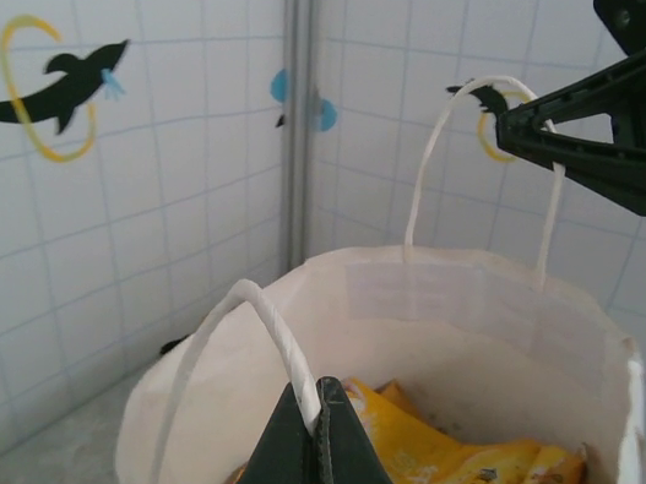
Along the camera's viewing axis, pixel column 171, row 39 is 51 cm out.
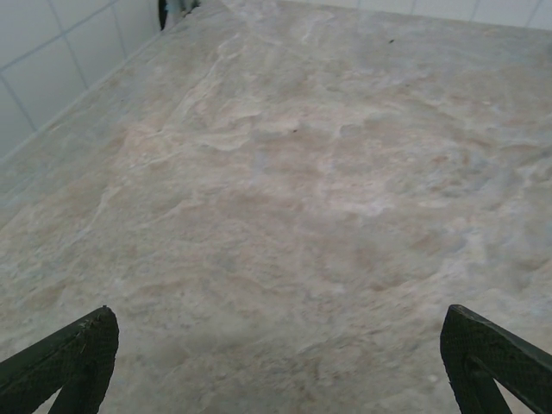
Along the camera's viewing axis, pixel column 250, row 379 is 15 cm out.
